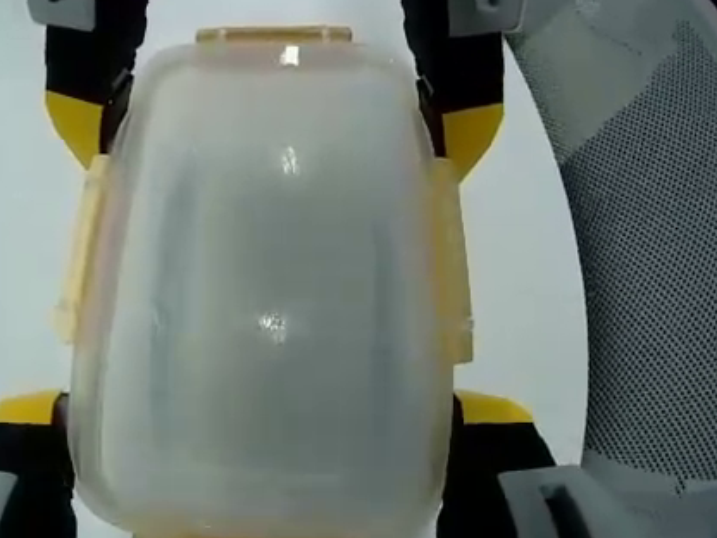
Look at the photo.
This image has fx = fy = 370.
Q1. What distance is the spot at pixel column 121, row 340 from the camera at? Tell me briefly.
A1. Maybe 0.118 metres.

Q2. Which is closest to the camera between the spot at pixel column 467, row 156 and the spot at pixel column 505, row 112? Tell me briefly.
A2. It looks like the spot at pixel column 467, row 156 is nearer.

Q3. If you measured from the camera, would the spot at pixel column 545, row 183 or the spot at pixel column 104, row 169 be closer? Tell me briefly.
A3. Pretty sure it's the spot at pixel column 104, row 169.

